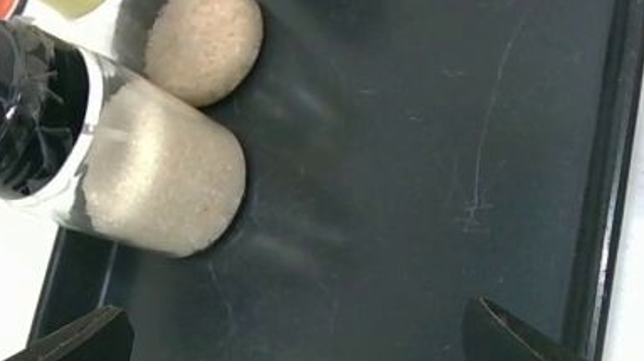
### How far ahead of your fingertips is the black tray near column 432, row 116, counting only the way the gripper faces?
Around 4.4 inches

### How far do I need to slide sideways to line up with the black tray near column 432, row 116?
Right 1.9 inches

